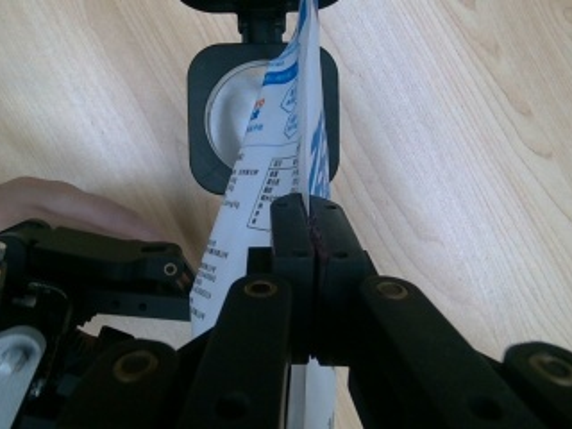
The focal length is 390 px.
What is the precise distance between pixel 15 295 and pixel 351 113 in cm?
22.0

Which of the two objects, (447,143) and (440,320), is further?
(447,143)

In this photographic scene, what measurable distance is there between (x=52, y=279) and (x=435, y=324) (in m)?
0.132

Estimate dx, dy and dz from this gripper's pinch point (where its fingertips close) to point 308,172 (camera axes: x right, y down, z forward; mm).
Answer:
(3, -20, 10)

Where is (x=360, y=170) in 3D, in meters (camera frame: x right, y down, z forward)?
(0.051, -0.030, 0.273)

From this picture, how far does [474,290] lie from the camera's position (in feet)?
0.928

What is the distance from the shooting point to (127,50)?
26.1 cm

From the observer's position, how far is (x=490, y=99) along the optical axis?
27.3cm

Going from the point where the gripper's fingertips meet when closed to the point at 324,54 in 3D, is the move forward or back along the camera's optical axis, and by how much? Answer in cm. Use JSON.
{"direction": "forward", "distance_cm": 7.3}

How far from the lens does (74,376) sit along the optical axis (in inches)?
5.90

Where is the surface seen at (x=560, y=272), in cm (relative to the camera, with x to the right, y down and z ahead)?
(19.6, 4.2, 28.4)

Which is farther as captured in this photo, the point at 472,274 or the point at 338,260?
the point at 472,274

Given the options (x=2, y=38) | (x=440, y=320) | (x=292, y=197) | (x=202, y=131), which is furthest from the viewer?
(x=2, y=38)

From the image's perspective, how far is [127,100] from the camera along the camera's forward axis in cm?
26.4

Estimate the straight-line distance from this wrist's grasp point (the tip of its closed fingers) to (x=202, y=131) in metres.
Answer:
0.098

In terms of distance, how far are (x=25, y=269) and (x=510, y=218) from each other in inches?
11.45

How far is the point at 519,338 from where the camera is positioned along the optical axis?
0.287 m

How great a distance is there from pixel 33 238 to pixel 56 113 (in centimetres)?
16.4

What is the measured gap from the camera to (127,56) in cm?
26.2

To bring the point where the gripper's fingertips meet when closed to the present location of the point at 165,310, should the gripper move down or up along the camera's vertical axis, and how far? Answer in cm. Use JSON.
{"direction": "down", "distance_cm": 3.1}

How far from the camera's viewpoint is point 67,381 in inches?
5.85

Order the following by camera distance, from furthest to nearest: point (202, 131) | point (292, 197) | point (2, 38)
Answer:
point (2, 38) → point (202, 131) → point (292, 197)

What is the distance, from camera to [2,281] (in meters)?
0.104

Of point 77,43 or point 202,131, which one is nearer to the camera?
point 202,131

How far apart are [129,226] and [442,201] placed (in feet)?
0.681

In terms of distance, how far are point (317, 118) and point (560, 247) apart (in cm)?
24.7

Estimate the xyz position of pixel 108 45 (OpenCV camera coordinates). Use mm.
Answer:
(-122, -116, 261)
